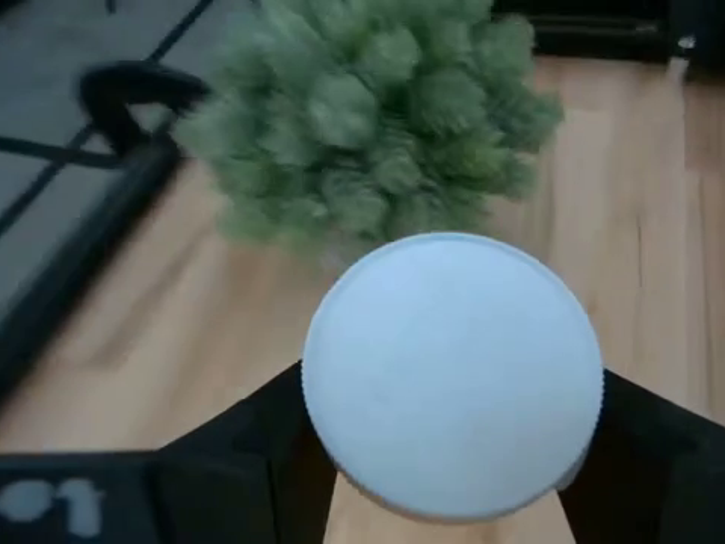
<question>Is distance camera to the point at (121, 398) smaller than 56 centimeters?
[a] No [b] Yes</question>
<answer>[b] Yes</answer>
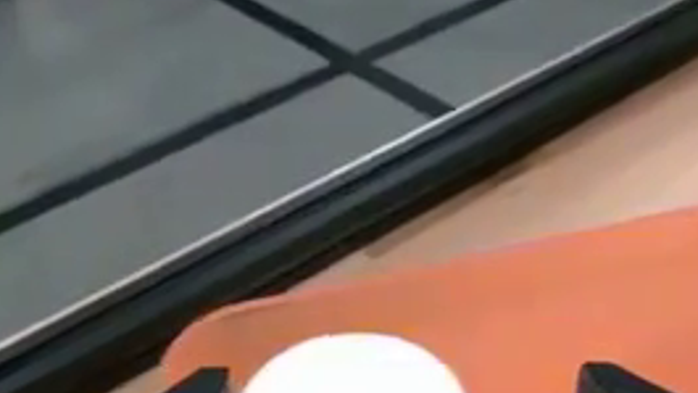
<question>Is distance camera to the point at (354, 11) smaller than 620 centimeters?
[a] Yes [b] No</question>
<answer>[a] Yes</answer>
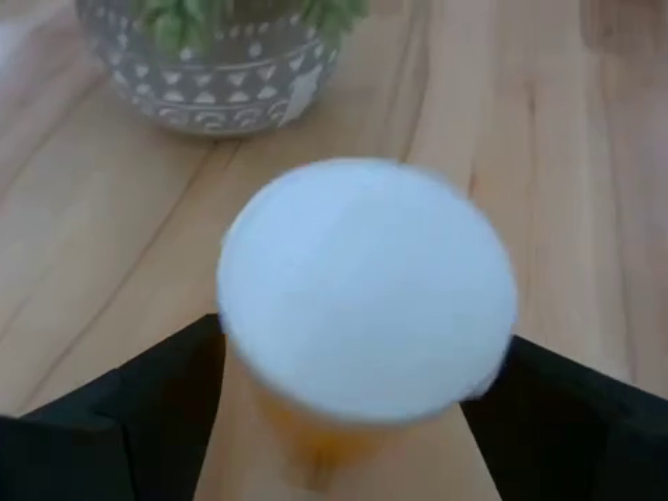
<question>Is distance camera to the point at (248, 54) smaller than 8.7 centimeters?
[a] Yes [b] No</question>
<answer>[b] No</answer>
